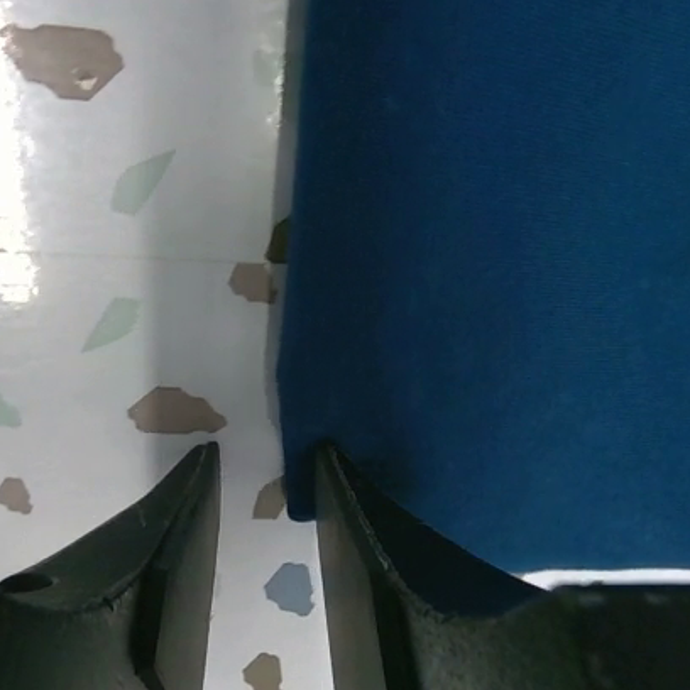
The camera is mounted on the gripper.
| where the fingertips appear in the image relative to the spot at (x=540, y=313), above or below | below |
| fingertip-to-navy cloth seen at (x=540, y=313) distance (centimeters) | 6.7 |
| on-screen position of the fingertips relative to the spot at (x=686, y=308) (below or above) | below |
